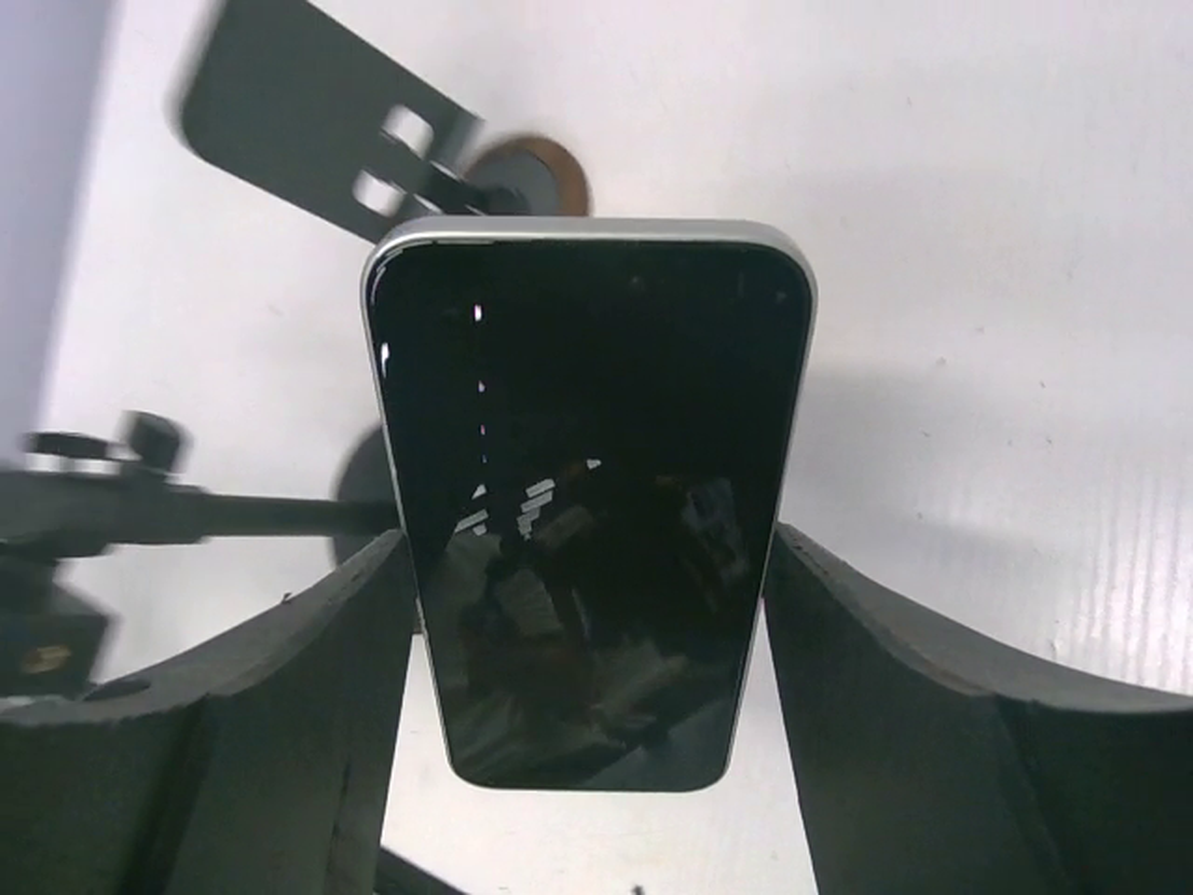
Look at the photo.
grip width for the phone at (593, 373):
69 millimetres.
